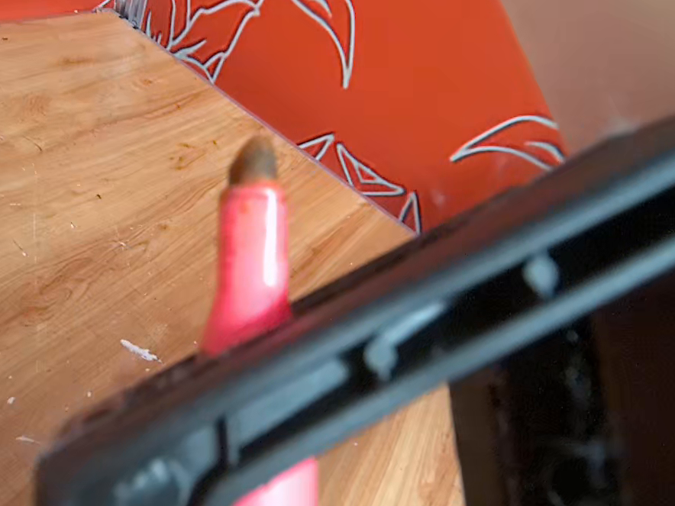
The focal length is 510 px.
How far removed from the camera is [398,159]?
719mm

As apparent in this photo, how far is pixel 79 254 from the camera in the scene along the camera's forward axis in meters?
0.379

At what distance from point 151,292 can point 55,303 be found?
0.076m

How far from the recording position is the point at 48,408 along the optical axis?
285 millimetres

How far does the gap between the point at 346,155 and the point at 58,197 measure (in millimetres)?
420

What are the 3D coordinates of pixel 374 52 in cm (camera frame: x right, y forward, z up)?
(3.7, 68.0, 23.1)

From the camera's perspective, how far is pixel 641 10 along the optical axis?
0.091 metres

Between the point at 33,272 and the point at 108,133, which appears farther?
the point at 108,133

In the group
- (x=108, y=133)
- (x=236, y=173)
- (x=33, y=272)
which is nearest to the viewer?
(x=236, y=173)

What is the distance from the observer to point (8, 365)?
29.0 cm

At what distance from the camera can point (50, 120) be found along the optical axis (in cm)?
47.5

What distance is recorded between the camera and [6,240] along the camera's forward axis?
0.353m

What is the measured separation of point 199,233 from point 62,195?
125 millimetres

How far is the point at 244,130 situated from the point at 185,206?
185 mm

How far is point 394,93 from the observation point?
687 millimetres

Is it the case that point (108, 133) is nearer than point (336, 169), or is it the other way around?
point (108, 133)

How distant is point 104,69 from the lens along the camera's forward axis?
587 mm

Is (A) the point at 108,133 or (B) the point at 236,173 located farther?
(A) the point at 108,133

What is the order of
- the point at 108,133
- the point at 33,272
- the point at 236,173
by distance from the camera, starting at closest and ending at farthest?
the point at 236,173, the point at 33,272, the point at 108,133

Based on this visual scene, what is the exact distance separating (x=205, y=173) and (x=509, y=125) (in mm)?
355

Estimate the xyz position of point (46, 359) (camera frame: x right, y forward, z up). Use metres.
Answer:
(-0.192, 0.306, -0.066)

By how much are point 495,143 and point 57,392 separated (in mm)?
552

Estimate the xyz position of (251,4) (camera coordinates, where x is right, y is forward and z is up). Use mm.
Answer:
(-123, 713, 315)
